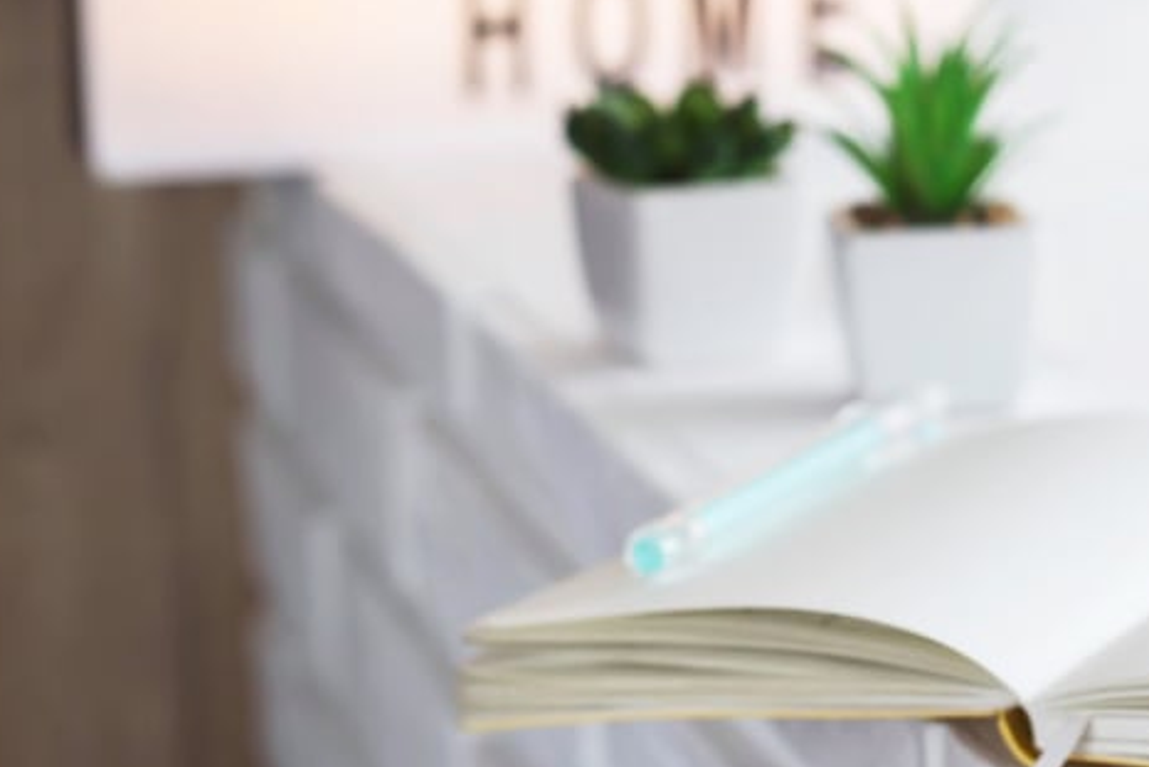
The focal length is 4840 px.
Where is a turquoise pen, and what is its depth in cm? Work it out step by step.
Location: (787, 484)
Endpoints: (629, 568), (943, 403)
Apparent size = sqrt((943 - 629)**2 + (568 - 403)**2) = 355 px
True size ~ 8.4 cm
Distance = focal length * true size / apparent size = 4840 * 8.4 / 355 = 114.5 cm
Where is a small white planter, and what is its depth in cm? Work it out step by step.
Location: (689, 267)
Endpoints: (580, 252), (797, 282)
Apparent size = sqrt((797 - 580)**2 + (282 - 252)**2) = 219 px
True size ~ 6.0 cm
Distance = focal length * true size / apparent size = 4840 * 6.0 / 219 = 132.6 cm
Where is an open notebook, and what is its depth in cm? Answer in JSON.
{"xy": [1022, 610], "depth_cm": 103.8}
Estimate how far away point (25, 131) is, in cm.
171.8
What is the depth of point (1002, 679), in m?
1.006
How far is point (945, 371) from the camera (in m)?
1.265
